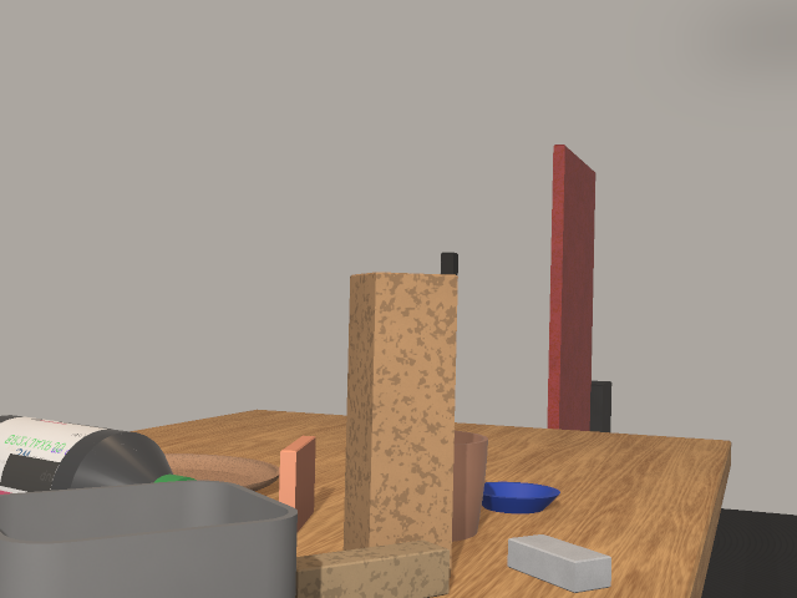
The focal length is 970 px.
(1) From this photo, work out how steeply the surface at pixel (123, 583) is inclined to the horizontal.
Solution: 90°
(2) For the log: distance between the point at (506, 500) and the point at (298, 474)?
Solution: 15.0 centimetres
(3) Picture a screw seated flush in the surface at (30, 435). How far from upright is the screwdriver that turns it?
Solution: 33°
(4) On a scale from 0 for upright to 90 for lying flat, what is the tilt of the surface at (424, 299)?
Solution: 0°
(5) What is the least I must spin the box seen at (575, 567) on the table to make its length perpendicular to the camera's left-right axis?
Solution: 31°
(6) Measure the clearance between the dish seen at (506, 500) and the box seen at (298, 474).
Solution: 10.8 centimetres
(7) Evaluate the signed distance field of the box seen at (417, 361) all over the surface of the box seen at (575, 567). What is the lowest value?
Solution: 3.7 centimetres
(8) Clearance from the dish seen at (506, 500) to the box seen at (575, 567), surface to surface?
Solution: 11.6 centimetres
